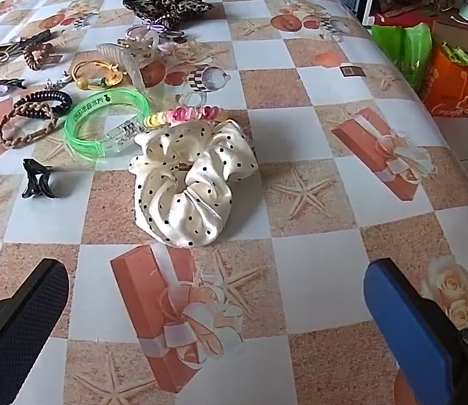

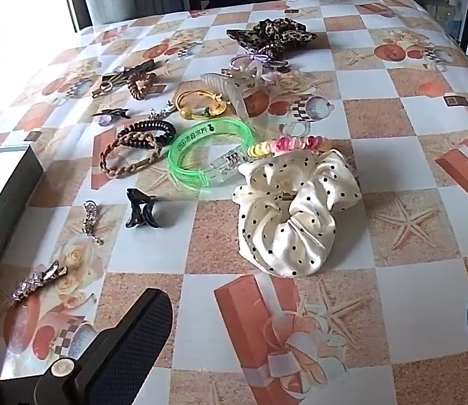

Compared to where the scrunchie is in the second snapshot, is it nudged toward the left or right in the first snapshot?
Left.

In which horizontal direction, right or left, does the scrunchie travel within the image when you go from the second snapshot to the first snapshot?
Left.

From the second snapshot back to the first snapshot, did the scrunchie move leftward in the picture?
Yes.

